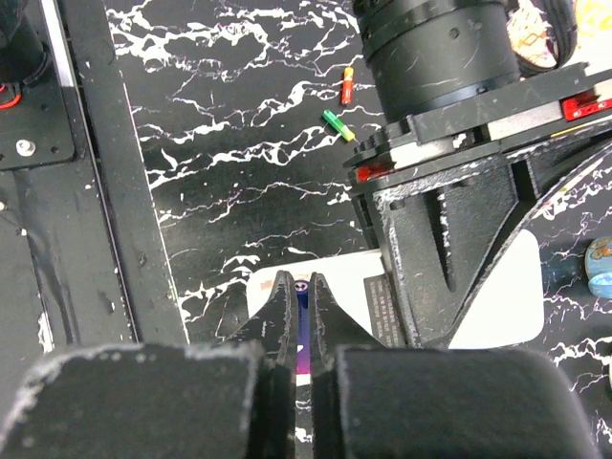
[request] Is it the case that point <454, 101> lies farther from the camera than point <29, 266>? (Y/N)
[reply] N
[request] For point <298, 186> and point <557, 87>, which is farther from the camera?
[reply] Probably point <298, 186>.
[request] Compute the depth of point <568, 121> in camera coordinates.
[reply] About 142 millimetres from the camera.
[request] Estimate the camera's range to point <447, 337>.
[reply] Estimated at 161 millimetres.
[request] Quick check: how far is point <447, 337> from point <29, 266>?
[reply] roughly 331 millimetres
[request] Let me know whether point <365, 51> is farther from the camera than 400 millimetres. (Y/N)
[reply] N
